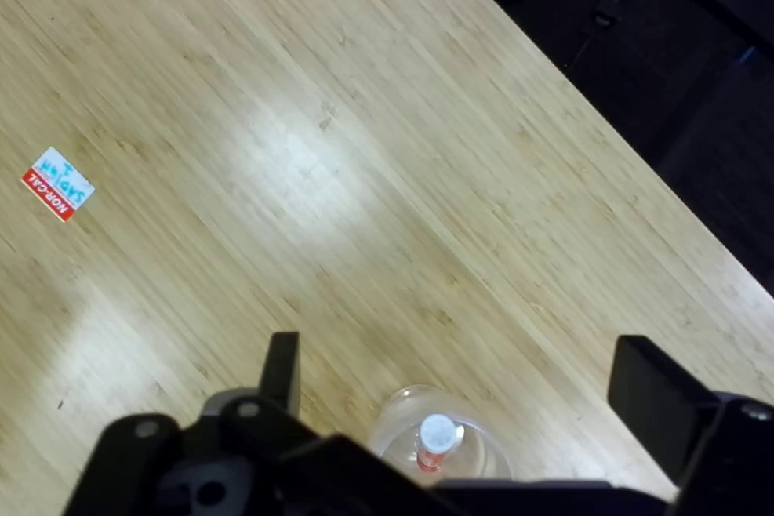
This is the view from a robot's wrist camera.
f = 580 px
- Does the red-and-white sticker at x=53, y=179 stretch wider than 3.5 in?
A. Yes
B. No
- B. No
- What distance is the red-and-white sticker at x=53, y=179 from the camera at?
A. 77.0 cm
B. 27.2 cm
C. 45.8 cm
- C. 45.8 cm
